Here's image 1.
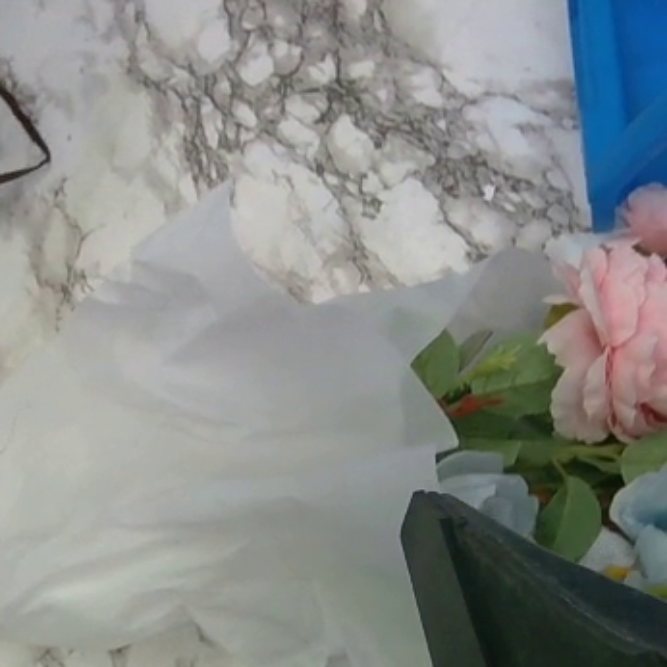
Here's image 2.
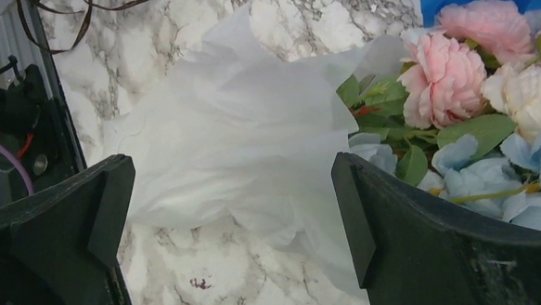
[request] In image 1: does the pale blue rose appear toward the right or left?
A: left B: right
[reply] B
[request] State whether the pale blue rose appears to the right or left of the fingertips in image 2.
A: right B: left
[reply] A
